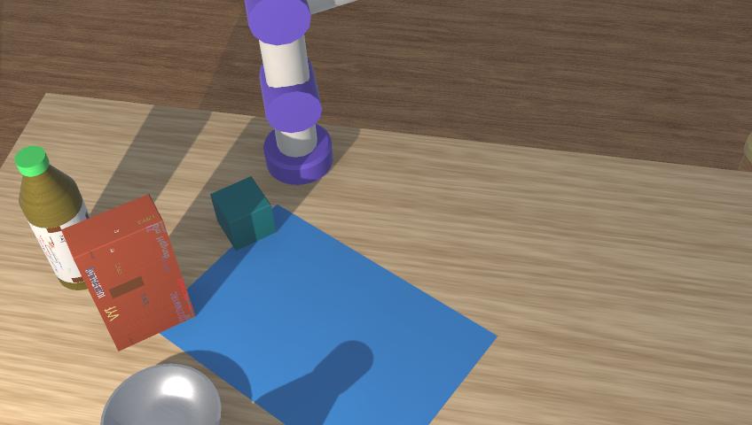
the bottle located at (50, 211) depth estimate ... 92 cm.
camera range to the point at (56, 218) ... 92 cm.
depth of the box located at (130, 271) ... 89 cm.
